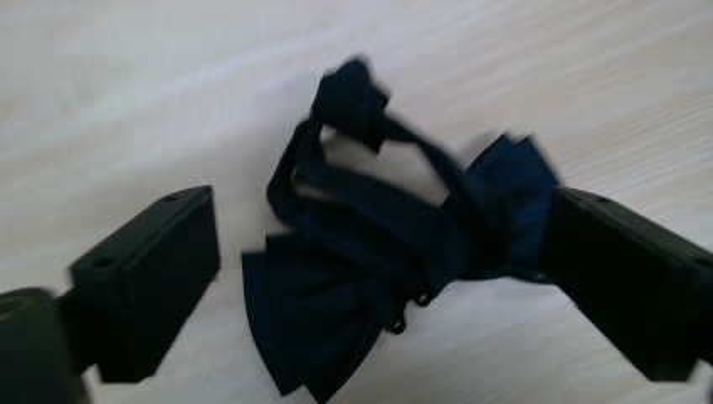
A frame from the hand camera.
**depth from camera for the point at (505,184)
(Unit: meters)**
around 0.117 meters

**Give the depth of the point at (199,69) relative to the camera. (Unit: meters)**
around 0.129 meters

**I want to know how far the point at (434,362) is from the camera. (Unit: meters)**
around 0.131 meters

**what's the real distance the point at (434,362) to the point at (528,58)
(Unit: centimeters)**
around 11.9 centimeters

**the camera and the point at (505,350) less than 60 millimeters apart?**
no

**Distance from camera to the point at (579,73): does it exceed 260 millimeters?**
no

